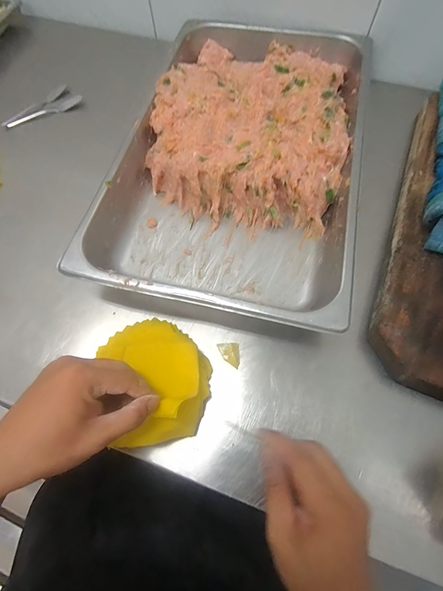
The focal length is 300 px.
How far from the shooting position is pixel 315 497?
21.6 cm

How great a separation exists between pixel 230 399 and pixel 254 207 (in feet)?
0.820

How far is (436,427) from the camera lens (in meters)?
0.310

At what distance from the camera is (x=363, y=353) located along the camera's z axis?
1.156 ft

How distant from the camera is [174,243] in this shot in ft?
1.369

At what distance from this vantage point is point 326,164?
40.2cm

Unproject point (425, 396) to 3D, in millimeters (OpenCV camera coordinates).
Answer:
(220, 109, 326)

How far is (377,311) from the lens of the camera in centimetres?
34.6

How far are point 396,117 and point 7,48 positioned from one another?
2.485 feet

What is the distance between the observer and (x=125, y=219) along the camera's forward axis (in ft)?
1.345

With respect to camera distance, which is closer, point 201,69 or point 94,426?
point 94,426

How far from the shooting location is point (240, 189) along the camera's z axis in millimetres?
399

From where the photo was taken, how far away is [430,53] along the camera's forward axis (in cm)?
52.0

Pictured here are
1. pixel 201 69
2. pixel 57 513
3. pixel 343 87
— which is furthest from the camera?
pixel 343 87

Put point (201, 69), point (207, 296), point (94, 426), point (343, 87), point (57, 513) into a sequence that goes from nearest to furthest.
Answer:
point (94, 426) < point (207, 296) < point (57, 513) < point (201, 69) < point (343, 87)

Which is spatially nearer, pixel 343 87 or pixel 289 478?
pixel 289 478

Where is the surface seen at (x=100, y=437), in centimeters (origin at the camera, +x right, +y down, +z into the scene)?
(-9.2, 10.9, 23.1)

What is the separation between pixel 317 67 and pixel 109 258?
1.491ft

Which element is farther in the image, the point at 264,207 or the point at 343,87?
the point at 343,87

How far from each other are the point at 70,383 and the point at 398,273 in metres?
0.353

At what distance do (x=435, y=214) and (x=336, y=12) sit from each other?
67.3cm

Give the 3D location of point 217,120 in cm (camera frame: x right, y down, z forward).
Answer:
(-0.5, -24.0, 41.5)

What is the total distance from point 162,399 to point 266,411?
0.390ft
